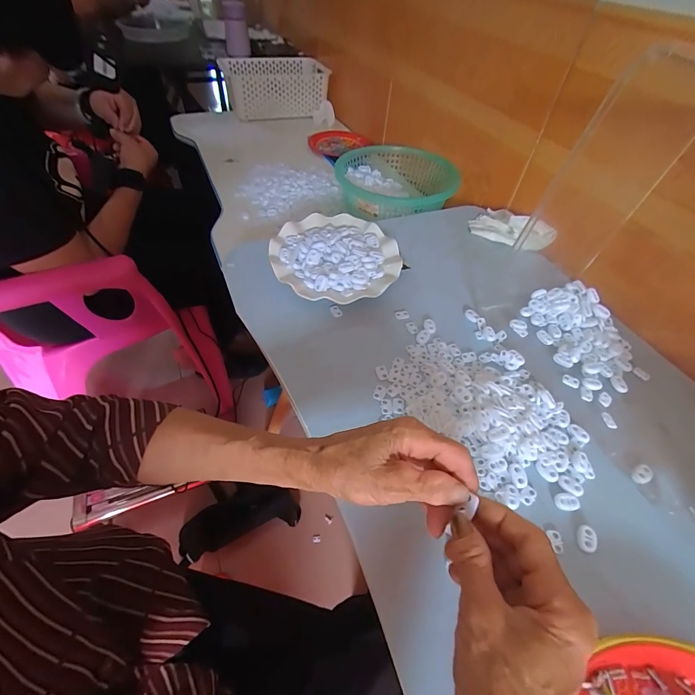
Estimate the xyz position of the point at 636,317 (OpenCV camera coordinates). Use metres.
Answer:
(0.394, -0.041, 0.483)

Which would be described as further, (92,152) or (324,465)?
(92,152)

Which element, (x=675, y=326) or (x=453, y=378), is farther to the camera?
(x=675, y=326)

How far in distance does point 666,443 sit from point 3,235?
100.9cm

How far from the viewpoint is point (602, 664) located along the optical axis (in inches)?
9.92

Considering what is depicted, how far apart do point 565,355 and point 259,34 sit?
6.193 ft

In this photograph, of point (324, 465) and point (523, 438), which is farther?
point (523, 438)

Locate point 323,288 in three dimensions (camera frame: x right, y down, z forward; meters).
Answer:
(-0.032, -0.077, 0.467)

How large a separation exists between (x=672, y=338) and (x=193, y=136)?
120.4 centimetres

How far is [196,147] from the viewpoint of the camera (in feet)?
3.45

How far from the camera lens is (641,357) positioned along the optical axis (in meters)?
0.45

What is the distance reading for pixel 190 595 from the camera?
0.37m

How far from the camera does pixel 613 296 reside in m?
0.49

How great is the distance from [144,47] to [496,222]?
4.070 feet

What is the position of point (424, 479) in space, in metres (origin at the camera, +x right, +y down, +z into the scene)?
(0.052, 0.089, 0.238)

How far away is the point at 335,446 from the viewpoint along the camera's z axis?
25.0cm

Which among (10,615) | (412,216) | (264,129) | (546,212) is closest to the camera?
(10,615)

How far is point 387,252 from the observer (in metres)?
0.53

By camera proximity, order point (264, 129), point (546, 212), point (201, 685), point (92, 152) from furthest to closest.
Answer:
point (264, 129) → point (92, 152) → point (546, 212) → point (201, 685)

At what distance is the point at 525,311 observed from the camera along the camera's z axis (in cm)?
48.2

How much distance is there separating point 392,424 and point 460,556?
0.293 feet

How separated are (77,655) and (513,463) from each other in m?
0.39

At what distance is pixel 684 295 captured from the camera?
1.399 ft
